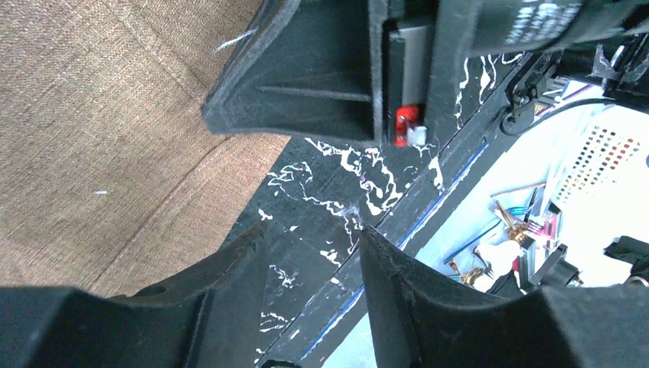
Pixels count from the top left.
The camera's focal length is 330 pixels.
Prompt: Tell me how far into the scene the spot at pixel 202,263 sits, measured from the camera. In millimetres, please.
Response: 95 mm

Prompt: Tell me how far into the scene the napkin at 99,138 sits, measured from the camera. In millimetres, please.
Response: 158 mm

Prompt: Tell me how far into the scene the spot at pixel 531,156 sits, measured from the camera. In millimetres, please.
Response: 530 mm

